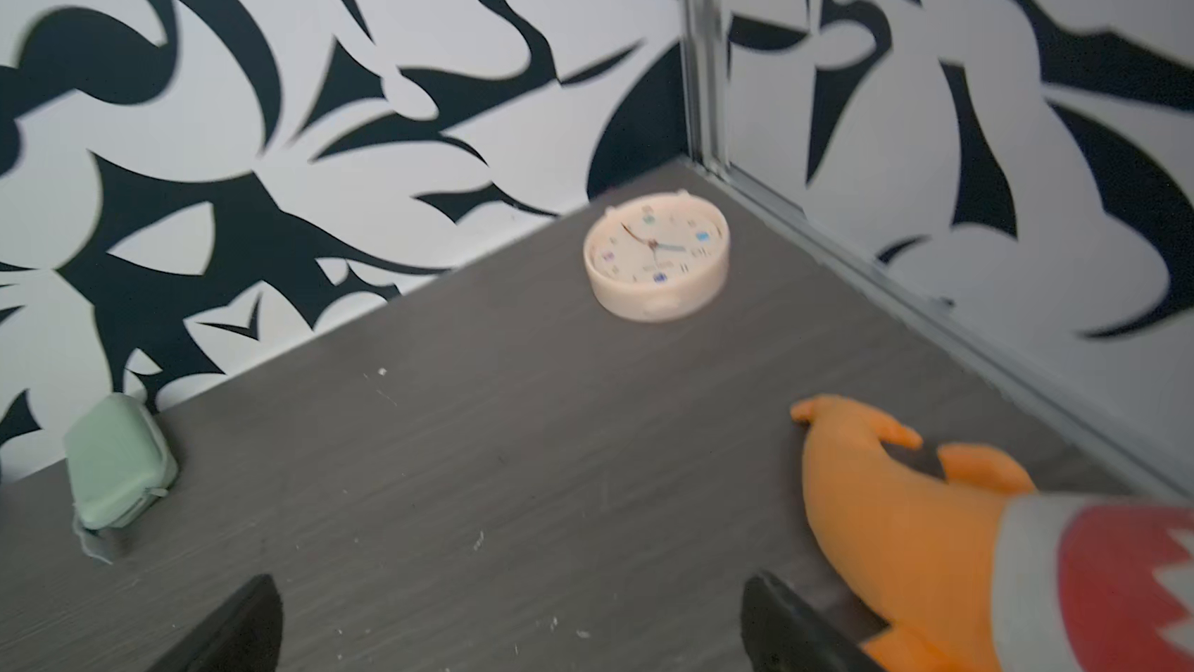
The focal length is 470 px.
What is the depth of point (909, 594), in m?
0.195
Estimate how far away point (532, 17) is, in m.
0.463
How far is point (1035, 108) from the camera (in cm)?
26.5
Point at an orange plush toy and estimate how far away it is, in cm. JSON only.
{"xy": [1047, 599], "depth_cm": 16.1}
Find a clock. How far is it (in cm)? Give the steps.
Position in the image: (658, 244)
Edge pixels: (589, 275), (729, 240)
Size in the image = sqrt((729 - 589)**2 + (275 - 240)**2) = 144 px
Actual size ~ 12.1 cm
Depth = focal length * actual size / size in the image = 470 * 12.1 / 144 = 39.5 cm
